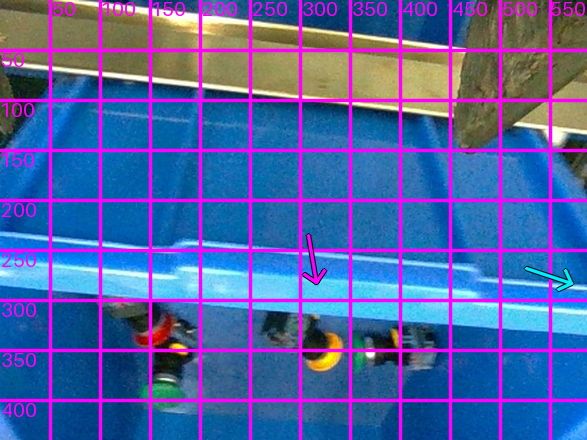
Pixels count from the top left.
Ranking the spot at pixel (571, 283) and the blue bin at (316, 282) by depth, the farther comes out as the spot at pixel (571, 283).
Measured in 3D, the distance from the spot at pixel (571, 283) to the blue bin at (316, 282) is 5.0 inches.
